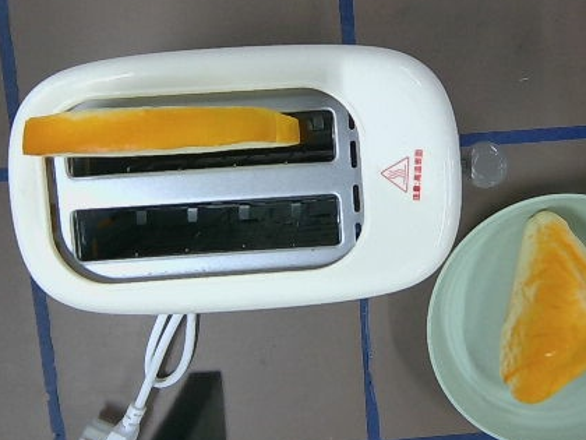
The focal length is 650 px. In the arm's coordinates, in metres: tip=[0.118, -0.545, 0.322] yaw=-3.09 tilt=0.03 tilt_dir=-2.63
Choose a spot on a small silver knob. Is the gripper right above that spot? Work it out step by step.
Small silver knob: at (484, 162)
Going straight down, the gripper lands at: (386, 239)
Error right in the picture ≈ 0.053 m
Error up in the picture ≈ 0.034 m
Picture right, in the arm's axes = (cos(yaw), sin(yaw)) = (cos(-3.09), sin(-3.09)) = (-0.999, -0.052)
Picture up, in the arm's axes = (-sin(yaw), cos(yaw)) = (0.052, -0.999)
Move = error right * picture right + error up * picture up = 0.053 * (-0.999, -0.052) + 0.034 * (0.052, -0.999) = (-0.051, -0.037) m
New position = tip + move = (0.118, -0.545) + (-0.051, -0.037) = (0.067, -0.582) m
Length of the move = sqrt((-0.051)^2 + (-0.037)^2) = 0.063 m
Lined up (within 0.02 m)? 0.063 >= 0.02, so no
